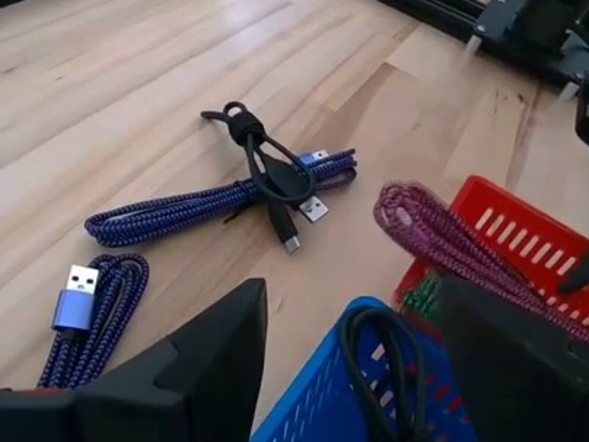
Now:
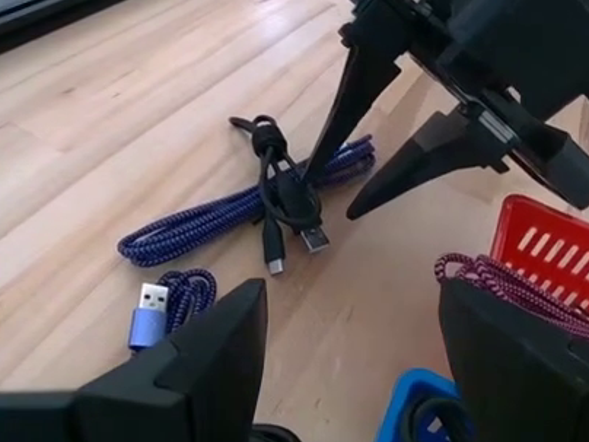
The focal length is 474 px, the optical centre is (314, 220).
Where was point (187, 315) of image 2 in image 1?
[117, 299]
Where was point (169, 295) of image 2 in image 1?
[100, 278]
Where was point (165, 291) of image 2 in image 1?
[95, 273]
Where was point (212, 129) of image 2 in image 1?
[157, 118]
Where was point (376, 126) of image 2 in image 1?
[322, 123]
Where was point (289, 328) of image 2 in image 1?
hidden
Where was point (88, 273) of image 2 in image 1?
[16, 255]
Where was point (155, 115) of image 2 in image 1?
[99, 101]
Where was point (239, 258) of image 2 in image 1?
[175, 246]
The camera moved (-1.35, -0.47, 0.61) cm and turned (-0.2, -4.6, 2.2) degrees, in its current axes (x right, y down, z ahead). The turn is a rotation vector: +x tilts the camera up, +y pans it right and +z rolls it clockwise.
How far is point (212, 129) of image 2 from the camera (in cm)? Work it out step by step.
Match in image 1: (157, 118)
Lens distortion: small
Corrected for the turn = (157, 118) rotated by (0.2, 4.6, -2.2) degrees = (194, 124)
Shift in x = 194 - 212 = -18 px
Pixels from centre = 194 - 314 = -120 px
Depth = (focal length × move right - pixels from centre × move ahead) / shift = (474 × (-1.35) - (-120) × 0.61) / (-18) = (-639.9 - (-73.2)) / (-18) = -566.7 / (-18) = 31.5 cm
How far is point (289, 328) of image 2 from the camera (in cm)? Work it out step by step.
Match in image 1: hidden, so can't triangulate
Depth ≈ 22.7 cm
